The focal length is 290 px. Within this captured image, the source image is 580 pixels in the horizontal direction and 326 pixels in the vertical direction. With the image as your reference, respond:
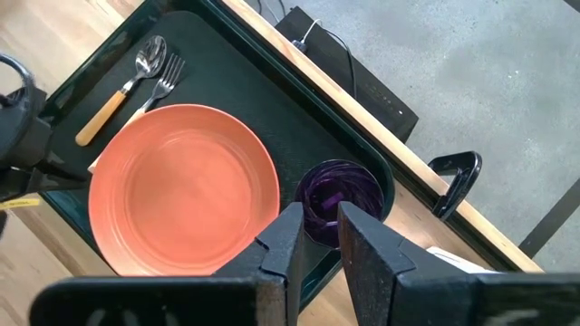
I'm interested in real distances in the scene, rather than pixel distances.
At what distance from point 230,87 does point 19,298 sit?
1.371 feet

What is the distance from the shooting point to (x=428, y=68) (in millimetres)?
1293

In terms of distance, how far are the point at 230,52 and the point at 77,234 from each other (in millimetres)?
326

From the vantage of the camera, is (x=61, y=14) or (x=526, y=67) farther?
(x=526, y=67)

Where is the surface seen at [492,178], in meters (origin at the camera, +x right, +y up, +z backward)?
(0.838, -0.067, -1.239)

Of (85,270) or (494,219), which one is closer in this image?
(85,270)

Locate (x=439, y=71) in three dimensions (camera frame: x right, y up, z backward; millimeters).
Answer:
(634, 408, -1291)

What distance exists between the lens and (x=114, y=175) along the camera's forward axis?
392 mm

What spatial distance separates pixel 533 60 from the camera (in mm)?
1285

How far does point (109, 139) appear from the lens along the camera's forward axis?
1.379ft

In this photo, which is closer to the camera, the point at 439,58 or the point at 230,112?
the point at 230,112

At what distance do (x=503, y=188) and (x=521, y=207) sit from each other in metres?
0.108

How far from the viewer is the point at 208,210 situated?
1.322 feet

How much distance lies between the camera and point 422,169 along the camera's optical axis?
399 mm

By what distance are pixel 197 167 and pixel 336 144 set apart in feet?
0.646

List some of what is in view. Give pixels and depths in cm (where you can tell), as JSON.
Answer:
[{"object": "spoon", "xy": [119, 100], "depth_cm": 41.5}, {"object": "cup", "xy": [340, 196]}]

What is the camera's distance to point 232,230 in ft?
1.308

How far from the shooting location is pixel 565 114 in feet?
4.135
